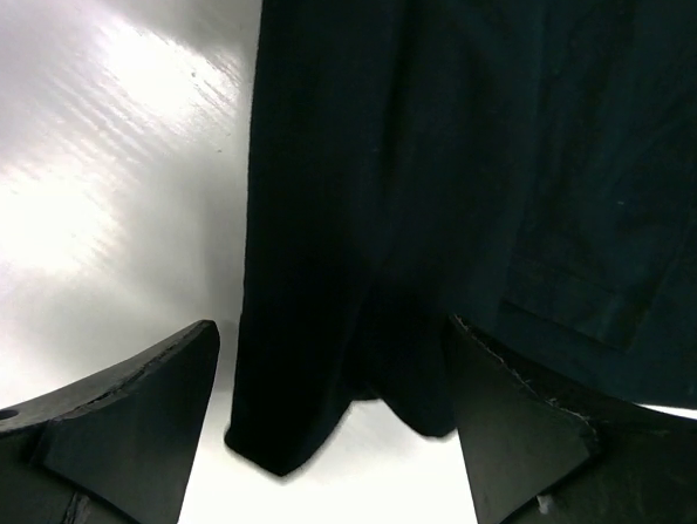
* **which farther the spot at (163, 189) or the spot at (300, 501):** the spot at (300, 501)
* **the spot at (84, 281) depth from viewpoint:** 6.2 inches
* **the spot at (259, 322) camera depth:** 6.5 inches
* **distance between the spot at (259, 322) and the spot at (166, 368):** 2.3 inches
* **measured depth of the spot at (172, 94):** 6.0 inches
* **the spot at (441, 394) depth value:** 7.2 inches
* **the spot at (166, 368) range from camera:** 4.2 inches
